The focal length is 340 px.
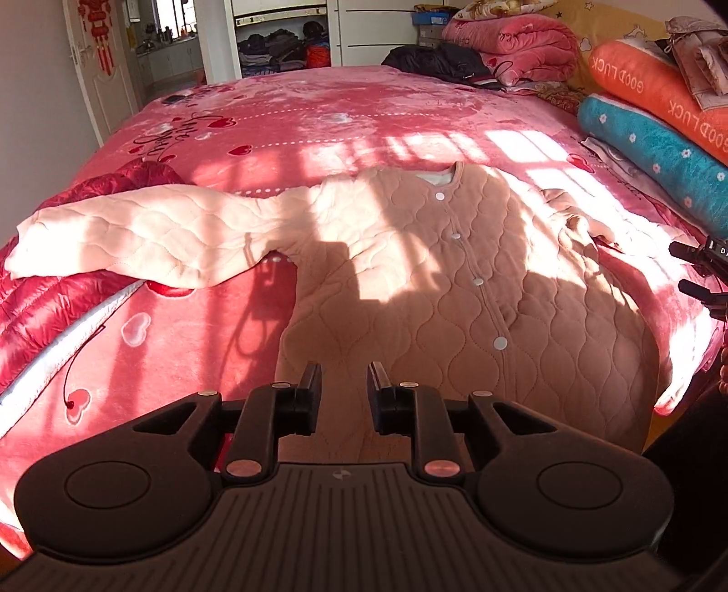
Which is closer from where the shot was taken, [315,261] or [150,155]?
[315,261]

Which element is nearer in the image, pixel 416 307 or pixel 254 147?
pixel 416 307

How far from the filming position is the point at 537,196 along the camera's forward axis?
45.9cm

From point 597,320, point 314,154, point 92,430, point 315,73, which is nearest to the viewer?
point 92,430

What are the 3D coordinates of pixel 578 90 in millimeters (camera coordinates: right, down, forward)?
(1028, -865, 1029)

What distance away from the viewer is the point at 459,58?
3.732 feet

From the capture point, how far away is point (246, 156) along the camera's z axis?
0.633m

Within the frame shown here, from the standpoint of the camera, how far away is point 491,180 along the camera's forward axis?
0.460 m

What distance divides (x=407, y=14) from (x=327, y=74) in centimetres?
149.5

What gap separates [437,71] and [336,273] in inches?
51.14

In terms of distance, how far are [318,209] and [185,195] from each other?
0.170 m

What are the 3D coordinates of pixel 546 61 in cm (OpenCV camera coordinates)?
(86.4, -96.9, 101.7)

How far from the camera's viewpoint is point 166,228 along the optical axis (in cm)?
34.2

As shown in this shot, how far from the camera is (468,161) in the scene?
1.962 feet

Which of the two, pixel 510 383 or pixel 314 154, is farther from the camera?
pixel 314 154

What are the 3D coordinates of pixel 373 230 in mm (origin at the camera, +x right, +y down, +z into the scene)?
(35, -70, 413)

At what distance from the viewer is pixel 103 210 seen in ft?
0.991

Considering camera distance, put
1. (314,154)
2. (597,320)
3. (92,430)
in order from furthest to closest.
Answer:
(314,154) > (597,320) > (92,430)

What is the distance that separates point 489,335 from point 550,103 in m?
1.202

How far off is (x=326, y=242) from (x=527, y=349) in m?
0.253

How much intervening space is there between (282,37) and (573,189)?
255.6cm

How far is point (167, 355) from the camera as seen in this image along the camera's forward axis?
1.039 ft

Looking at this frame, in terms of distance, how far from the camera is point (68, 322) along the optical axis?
0.877ft
